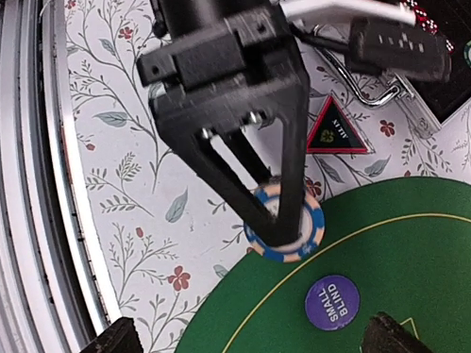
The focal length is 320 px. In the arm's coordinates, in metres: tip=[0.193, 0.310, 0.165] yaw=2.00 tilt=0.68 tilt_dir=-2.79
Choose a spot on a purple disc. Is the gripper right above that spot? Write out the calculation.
Purple disc: at (333, 298)
Where the gripper would land: (239, 282)
Gap right in the image ~ 0.075 m
Gap up in the image ~ -0.018 m
Image right, in the arm's axes = (cos(yaw), sin(yaw)) = (cos(2.00), sin(2.00)) = (-0.416, 0.909)
Image up, in the arm's axes = (-sin(yaw), cos(yaw)) = (-0.909, -0.416)
Move = gap right * image right + gap up * image up = 0.075 * (-0.416, 0.909) + (-0.018) * (-0.909, -0.416) = (-0.015, 0.076) m
Goal = tip + move = (0.193, 0.310) + (-0.015, 0.076) = (0.178, 0.386) m
Distance to move = sqrt((-0.015)**2 + 0.076**2) = 0.077 m
Lined up (within 0.02 m)? 0.077 >= 0.02, so no
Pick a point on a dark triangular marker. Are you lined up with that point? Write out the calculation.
Dark triangular marker: at (333, 136)
Where the gripper would land: (239, 282)
Gap right in the image ~ 0.084 m
Gap up in the image ~ 0.119 m
Image right, in the arm's axes = (cos(yaw), sin(yaw)) = (cos(2.00), sin(2.00)) = (-0.416, 0.909)
Image up, in the arm's axes = (-sin(yaw), cos(yaw)) = (-0.909, -0.416)
Move = gap right * image right + gap up * image up = 0.084 * (-0.416, 0.909) + 0.119 * (-0.909, -0.416) = (-0.143, 0.027) m
Goal = tip + move = (0.193, 0.310) + (-0.143, 0.027) = (0.050, 0.337) m
Distance to move = sqrt((-0.143)**2 + 0.027**2) = 0.146 m
Lined up (within 0.02 m)? 0.146 >= 0.02, so no
